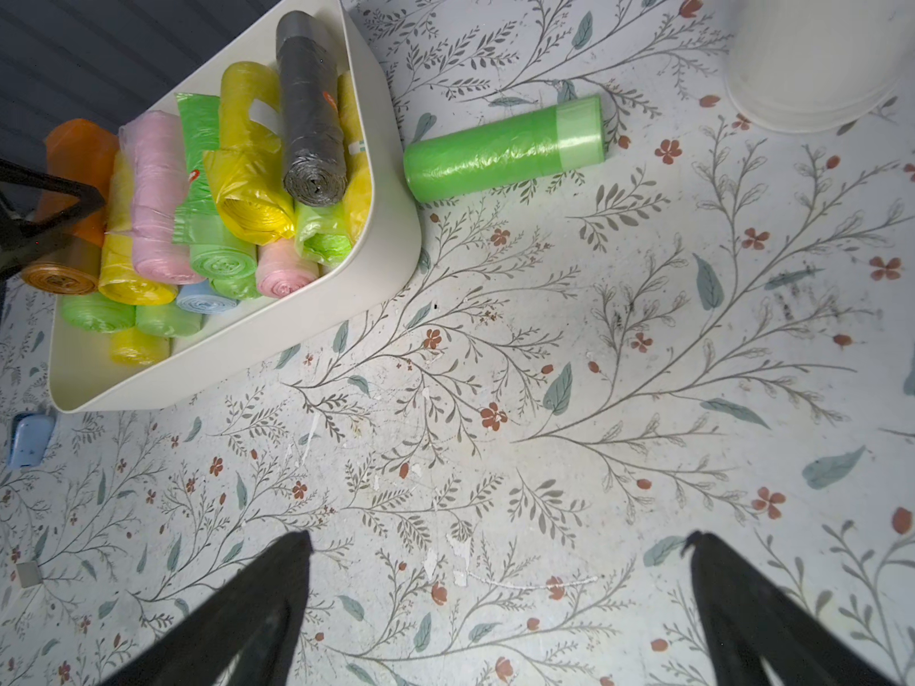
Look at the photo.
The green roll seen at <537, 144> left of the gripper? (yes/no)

No.

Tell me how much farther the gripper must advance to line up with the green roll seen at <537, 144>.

The approach depth from the fingertips to the green roll seen at <537, 144> is about 223mm.

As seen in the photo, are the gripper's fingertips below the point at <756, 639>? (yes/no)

No.

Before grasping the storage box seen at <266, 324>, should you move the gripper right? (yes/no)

No.

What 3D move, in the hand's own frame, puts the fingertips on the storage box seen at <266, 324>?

In the end effector's frame, the offset from the fingertips to the storage box seen at <266, 324> is 171mm left, 28mm down and 186mm forward.

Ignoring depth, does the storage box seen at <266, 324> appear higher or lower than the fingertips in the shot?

In the shot, the storage box seen at <266, 324> appears higher than the fingertips.

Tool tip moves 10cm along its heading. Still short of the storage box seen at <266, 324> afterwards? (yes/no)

Yes.

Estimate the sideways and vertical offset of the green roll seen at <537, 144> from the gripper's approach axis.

Aligning the claw with the green roll seen at <537, 144> in the gripper frame takes 21mm right and 80mm up.

